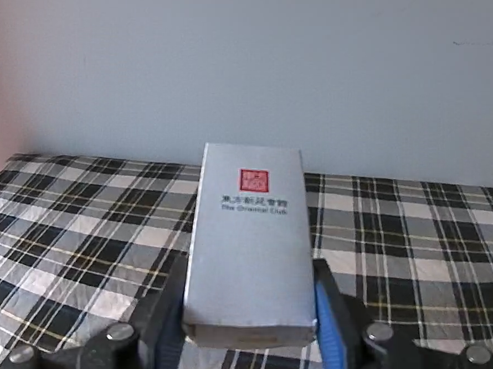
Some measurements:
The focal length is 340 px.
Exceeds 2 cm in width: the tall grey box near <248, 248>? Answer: Yes
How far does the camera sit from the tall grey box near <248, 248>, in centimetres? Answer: Roughly 10.6 cm
